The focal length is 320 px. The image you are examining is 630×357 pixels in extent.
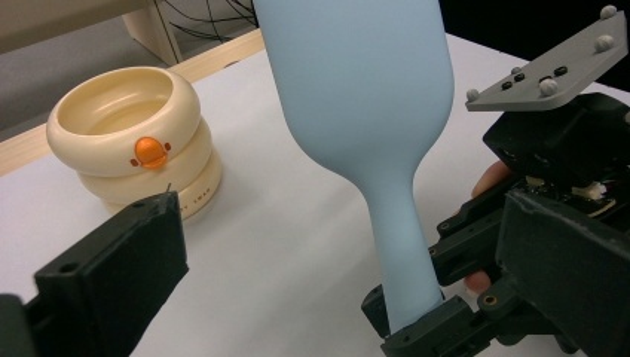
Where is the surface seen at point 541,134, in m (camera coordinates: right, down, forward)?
(0.093, -0.018, 0.131)

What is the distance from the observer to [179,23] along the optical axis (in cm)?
213.3

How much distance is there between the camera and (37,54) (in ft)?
6.347

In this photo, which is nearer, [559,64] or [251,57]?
[559,64]

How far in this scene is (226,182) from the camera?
30.6 centimetres

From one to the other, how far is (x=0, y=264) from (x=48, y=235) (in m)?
0.034

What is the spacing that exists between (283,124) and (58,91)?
74.08 inches

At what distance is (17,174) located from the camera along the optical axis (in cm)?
32.2

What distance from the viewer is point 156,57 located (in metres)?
1.870

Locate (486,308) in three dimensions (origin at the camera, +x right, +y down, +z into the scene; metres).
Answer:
(0.065, 0.050, 0.122)

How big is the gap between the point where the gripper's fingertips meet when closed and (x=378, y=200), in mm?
32

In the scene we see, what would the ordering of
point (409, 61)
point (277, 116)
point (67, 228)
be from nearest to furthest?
point (409, 61) < point (67, 228) < point (277, 116)

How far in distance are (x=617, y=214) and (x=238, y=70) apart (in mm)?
413

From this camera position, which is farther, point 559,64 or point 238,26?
point 238,26

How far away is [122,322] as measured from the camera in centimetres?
6.5

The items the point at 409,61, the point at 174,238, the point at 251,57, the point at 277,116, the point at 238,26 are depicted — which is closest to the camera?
the point at 174,238

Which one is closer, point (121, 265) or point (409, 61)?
point (121, 265)

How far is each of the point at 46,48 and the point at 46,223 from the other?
7.820ft

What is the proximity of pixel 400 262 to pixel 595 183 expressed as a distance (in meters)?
0.085

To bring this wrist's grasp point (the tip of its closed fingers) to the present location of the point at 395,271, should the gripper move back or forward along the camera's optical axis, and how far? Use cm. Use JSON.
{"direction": "forward", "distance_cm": 3.0}

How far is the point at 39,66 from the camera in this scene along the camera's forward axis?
6.060 ft

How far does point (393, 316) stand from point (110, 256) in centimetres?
12.4

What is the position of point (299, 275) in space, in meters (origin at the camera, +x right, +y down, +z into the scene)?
(-0.012, 0.073, 0.244)

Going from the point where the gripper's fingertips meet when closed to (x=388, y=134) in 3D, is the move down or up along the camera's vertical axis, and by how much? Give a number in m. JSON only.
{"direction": "up", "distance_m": 0.025}

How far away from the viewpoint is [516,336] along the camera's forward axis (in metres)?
0.127

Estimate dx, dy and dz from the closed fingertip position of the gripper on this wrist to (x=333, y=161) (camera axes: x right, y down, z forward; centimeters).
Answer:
(-0.2, -1.5, 2.3)

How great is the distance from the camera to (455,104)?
1.218ft
